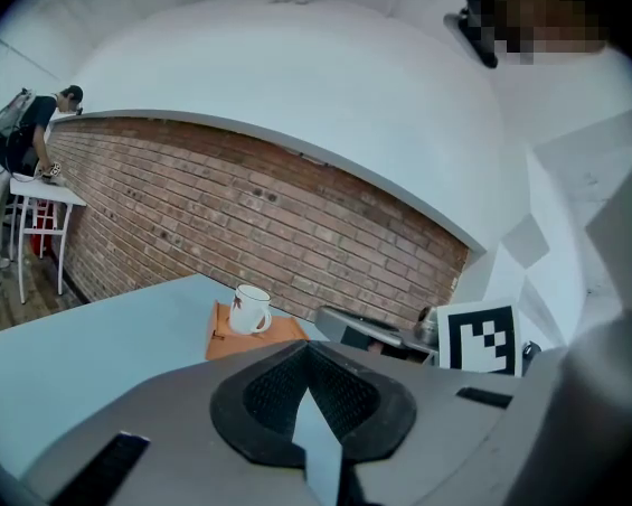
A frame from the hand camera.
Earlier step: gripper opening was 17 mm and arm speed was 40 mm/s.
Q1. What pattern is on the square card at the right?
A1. It has a black and white blocky marker pattern.

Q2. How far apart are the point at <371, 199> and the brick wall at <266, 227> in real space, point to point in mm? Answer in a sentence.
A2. The distance of the point at <371, 199> from the brick wall at <266, 227> is about 475 millimeters.

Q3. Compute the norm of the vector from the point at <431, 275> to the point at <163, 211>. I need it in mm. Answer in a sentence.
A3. The distance from the point at <431, 275> to the point at <163, 211> is 1364 millimeters.

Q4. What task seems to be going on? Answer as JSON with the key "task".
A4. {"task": "reaching toward a mug on a table with a gripper"}

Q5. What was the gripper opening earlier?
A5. It was 17 mm.

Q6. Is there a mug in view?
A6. Yes, a white mug is in view.

